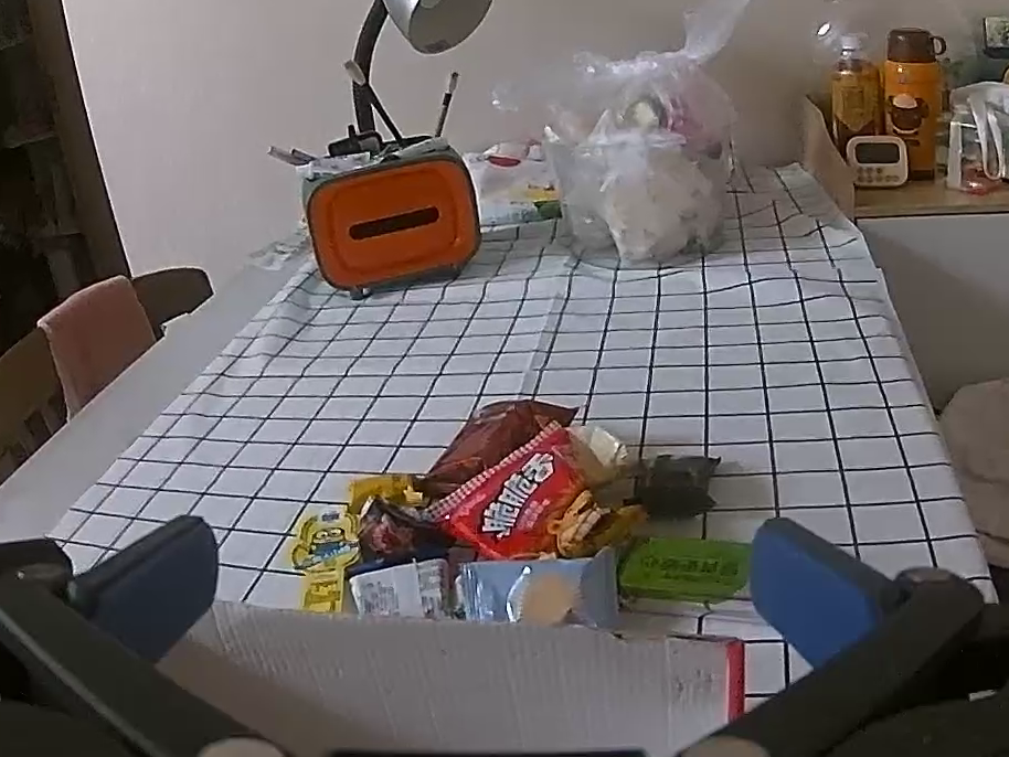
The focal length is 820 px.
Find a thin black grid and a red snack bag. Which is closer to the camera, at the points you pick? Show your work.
Thin black grid: pixel (789, 262), depth ≈ 84.1 cm
Red snack bag: pixel (507, 510), depth ≈ 48.2 cm
Depths: 48.2 < 84.1
Closer: red snack bag
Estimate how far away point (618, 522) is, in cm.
45.6
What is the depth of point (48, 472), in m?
0.68
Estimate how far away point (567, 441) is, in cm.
51.1
